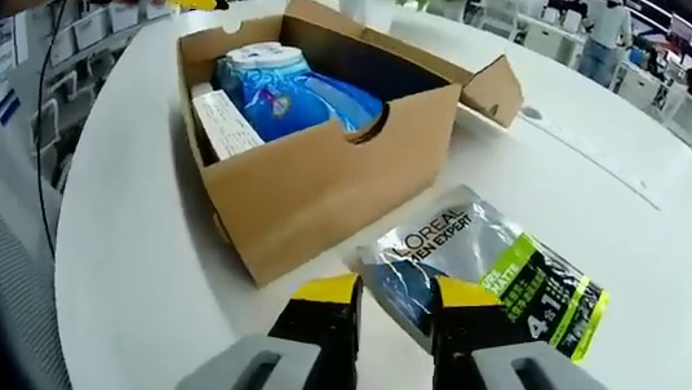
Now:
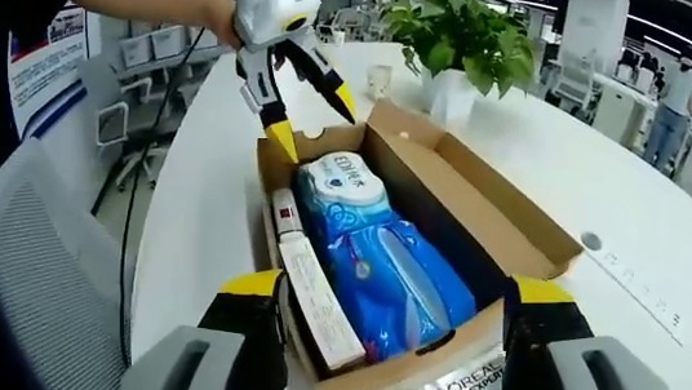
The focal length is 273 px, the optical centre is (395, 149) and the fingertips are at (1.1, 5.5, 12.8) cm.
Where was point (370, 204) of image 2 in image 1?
[289, 64]
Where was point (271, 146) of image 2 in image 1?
[191, 42]
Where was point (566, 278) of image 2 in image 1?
[510, 137]
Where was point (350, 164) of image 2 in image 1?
[269, 46]
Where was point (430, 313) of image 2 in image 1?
[355, 120]
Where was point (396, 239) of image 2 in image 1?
[316, 80]
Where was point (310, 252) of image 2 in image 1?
[225, 99]
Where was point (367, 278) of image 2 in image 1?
[285, 112]
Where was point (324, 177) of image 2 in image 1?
[242, 54]
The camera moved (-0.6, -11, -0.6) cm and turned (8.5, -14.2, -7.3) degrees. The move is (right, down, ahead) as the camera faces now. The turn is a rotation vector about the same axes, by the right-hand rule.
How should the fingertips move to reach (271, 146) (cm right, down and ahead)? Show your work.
In image 1: (191, 42)
Lens distortion: too large to triangulate
Depth ≈ 31.9 cm
Right of the camera ≈ -15.6 cm
Down from the camera ≈ -0.4 cm
Offset = (right, down, depth) − fingertips = (-15.6, -0.4, 31.9) − (1.1, 5.5, 12.8) = (-16.7, -5.9, 19.1) cm
Is that point where the fingertips would close? no
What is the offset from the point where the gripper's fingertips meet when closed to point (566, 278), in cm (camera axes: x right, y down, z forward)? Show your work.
In image 1: (510, 137)
Lens distortion: too large to triangulate
Depth ≈ 26.6 cm
Right of the camera ≈ 21.4 cm
Down from the camera ≈ 16.1 cm
Offset = (right, down, depth) − fingertips = (21.4, 16.1, 26.6) − (1.1, 5.5, 12.8) = (20.3, 10.6, 13.8) cm
Is that point where the fingertips would close? no
